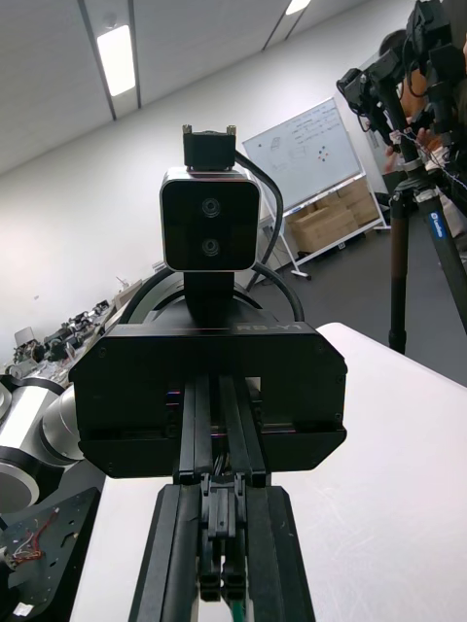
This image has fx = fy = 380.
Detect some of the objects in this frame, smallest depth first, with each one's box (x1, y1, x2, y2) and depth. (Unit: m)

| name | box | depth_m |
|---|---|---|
| black tripod | [368, 52, 467, 354] | 0.858 |
| whiteboard | [243, 99, 361, 209] | 4.416 |
| cardboard box | [291, 206, 358, 254] | 4.738 |
| cardboard box | [314, 192, 342, 210] | 4.749 |
| cardboard box | [338, 179, 371, 206] | 4.760 |
| cardboard box | [347, 195, 379, 226] | 4.796 |

